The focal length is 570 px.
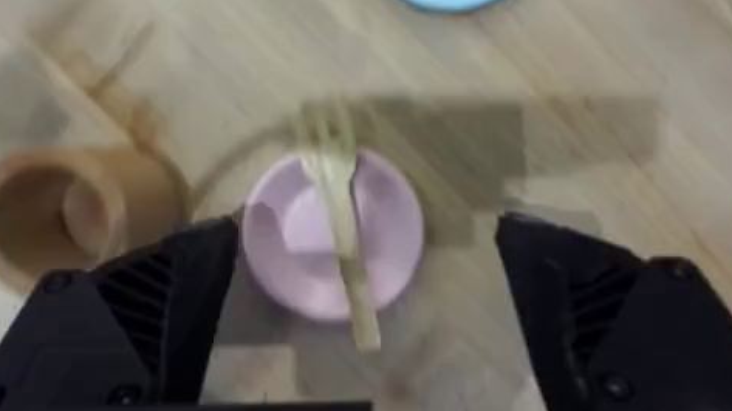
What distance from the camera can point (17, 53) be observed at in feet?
0.827

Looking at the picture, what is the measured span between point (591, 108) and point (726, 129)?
6.1 cm

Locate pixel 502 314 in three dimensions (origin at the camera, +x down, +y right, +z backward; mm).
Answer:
(51, 63, -264)

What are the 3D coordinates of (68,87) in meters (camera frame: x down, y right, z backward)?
(-0.054, -0.134, -0.254)

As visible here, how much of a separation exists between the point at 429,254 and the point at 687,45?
0.147 metres

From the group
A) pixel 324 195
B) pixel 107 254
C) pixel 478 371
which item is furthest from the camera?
pixel 478 371

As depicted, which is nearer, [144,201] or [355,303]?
[144,201]

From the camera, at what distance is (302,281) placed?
25.5 centimetres

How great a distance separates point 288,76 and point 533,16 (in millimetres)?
112

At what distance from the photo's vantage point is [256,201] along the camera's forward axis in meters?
0.247

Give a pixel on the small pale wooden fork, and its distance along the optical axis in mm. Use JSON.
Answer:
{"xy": [339, 220], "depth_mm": 244}

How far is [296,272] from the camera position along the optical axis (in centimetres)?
25.5

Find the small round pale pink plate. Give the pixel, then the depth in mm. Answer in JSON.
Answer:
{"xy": [287, 238], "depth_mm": 255}

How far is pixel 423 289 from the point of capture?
0.862 feet

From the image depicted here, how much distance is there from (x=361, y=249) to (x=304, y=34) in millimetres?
99

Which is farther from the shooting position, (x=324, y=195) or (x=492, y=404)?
(x=492, y=404)

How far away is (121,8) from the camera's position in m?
0.250

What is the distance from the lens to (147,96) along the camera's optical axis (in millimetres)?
254

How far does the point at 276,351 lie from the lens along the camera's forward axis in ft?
0.875
